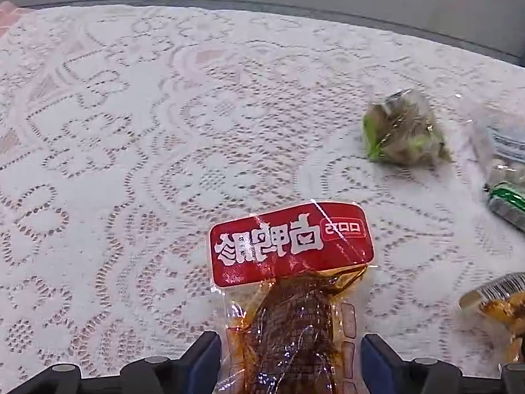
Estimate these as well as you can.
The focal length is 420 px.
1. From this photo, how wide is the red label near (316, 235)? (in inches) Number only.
1.1
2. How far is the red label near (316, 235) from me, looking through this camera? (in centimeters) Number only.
16.6
